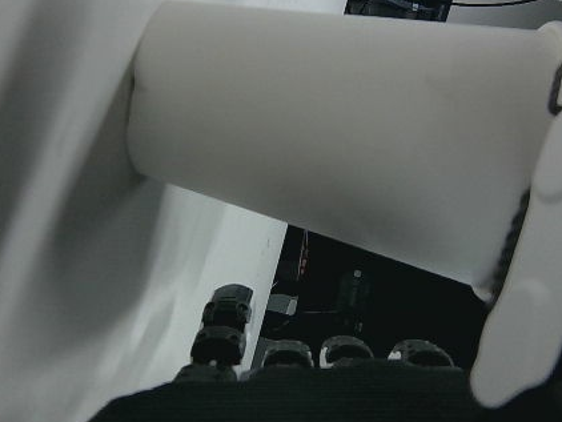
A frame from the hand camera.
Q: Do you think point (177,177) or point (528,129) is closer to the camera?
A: point (528,129)
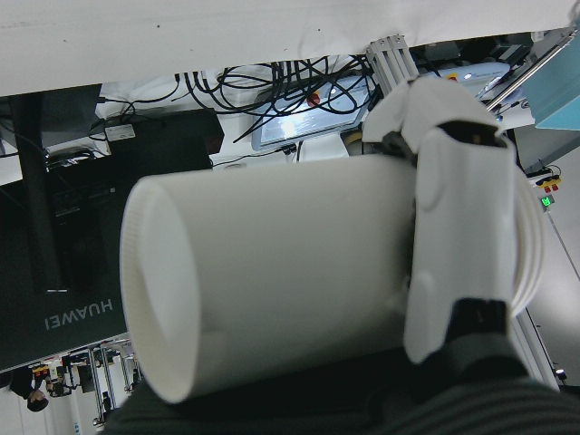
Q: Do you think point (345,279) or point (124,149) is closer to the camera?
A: point (345,279)
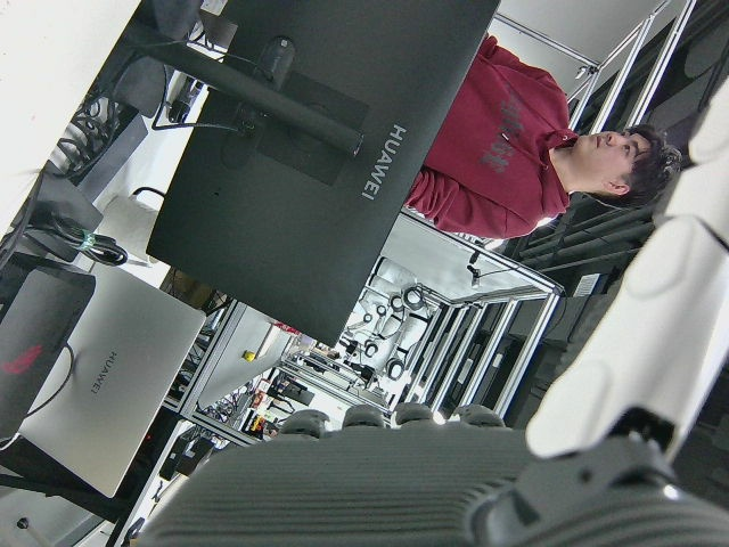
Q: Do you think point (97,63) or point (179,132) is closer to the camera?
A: point (97,63)
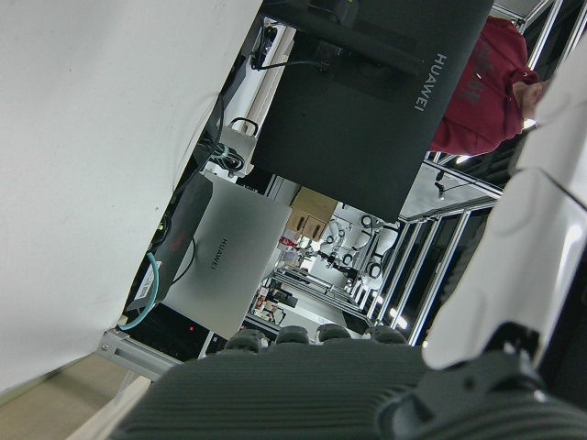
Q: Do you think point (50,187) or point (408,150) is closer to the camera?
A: point (50,187)
